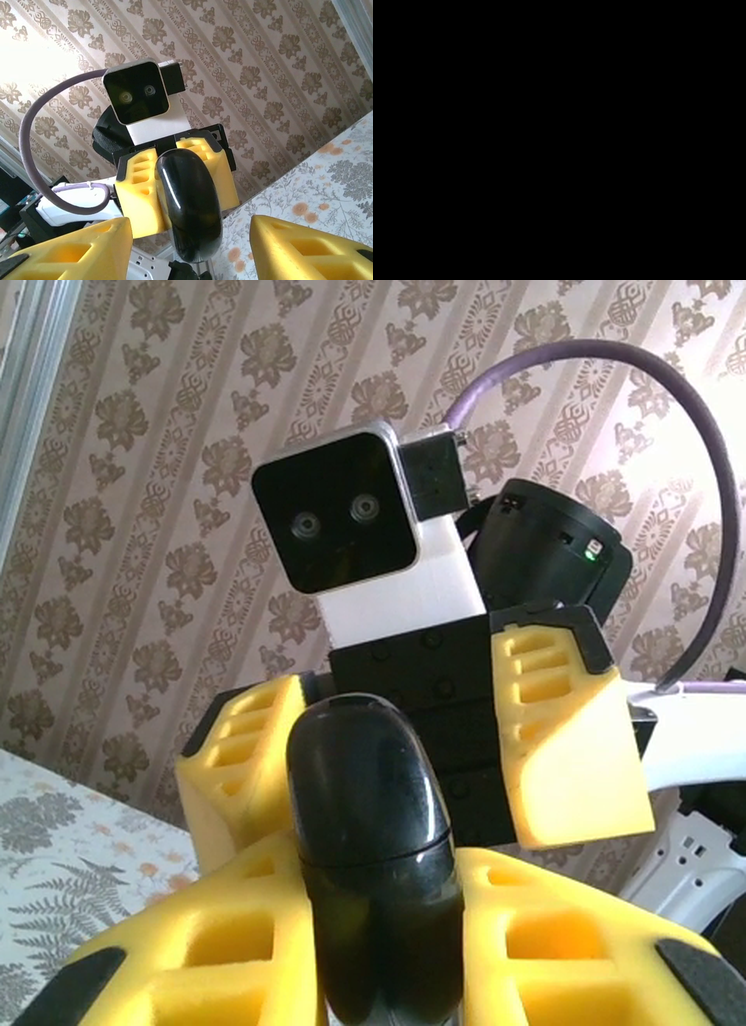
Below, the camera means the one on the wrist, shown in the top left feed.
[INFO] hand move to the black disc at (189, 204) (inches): left by 0.0, up by 0.5, back by 0.1
